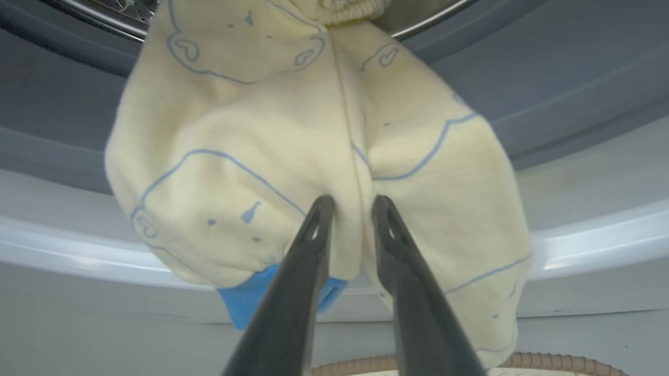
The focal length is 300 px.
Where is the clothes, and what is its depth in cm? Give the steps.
Location: (256, 192)
Endpoints: (119, 104), (510, 165)
Size in the image = sqrt((510 - 119)^2 + (165 - 104)^2) = 396 px
True size: about 12.8 cm
Distance from the camera = focal length * true size / size in the image = 300 * 12.8 / 396 = 9.7 cm
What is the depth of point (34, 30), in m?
0.11
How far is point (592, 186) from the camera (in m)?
0.12
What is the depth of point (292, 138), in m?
0.10
